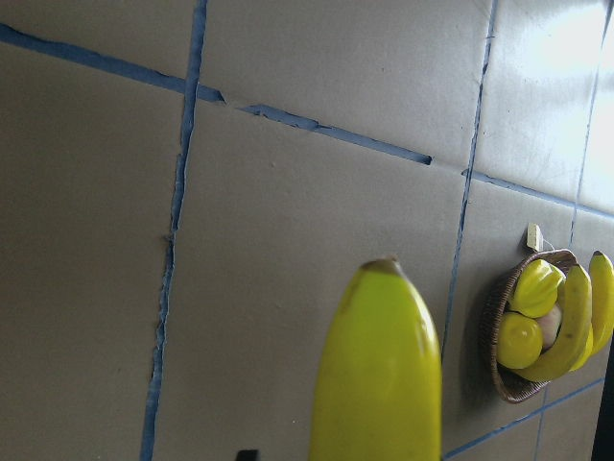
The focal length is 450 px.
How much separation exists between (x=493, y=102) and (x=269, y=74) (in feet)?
1.22

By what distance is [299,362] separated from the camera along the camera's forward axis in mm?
427

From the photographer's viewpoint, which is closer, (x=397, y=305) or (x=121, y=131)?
(x=397, y=305)

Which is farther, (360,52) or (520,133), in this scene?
(520,133)

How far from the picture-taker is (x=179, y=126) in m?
0.32

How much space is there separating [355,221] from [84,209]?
25.4 centimetres

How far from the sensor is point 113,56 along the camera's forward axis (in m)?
0.28

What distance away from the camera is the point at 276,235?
390mm

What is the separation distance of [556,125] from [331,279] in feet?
1.79

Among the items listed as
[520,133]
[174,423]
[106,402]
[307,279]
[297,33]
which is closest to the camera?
[106,402]

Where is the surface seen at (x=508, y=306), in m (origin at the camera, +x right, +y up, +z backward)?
(0.280, -0.103, -0.620)

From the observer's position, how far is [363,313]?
12.0cm

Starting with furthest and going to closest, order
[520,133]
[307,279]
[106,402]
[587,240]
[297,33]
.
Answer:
[587,240], [520,133], [307,279], [297,33], [106,402]

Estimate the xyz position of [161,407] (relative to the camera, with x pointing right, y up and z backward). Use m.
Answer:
(-0.110, -0.132, -0.338)

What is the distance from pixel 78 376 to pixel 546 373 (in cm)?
61.3

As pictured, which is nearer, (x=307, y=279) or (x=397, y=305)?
(x=397, y=305)

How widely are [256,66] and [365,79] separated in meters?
0.13

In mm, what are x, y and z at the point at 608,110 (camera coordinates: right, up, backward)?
(613, 248, -903)

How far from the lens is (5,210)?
25.8 centimetres

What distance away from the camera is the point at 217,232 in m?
0.35

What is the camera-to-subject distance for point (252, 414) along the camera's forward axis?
39.7 cm

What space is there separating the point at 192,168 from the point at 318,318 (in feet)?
0.64

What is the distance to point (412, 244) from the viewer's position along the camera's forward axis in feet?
1.71
